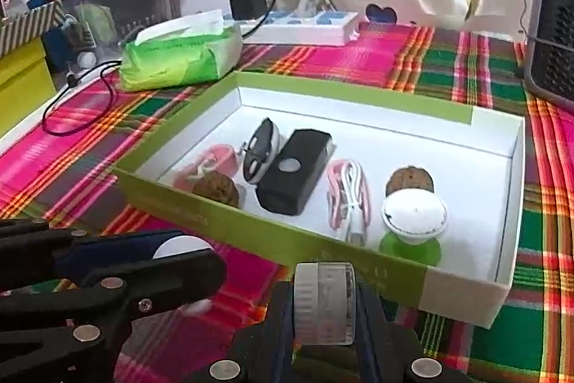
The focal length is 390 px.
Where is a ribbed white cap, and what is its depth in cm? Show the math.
Position in the image: (324, 304)
Endpoints: (325, 262), (325, 347)
Span in the image = 347 - 262 = 85 px
Real span: about 2.7 cm
Distance = focal length * real span / span in the image = 390 * 2.7 / 85 = 12.4 cm
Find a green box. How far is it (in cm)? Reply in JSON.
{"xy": [322, 243], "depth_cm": 17.5}
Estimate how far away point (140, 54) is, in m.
0.41
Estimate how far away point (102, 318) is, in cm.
9.1
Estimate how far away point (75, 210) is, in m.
0.26
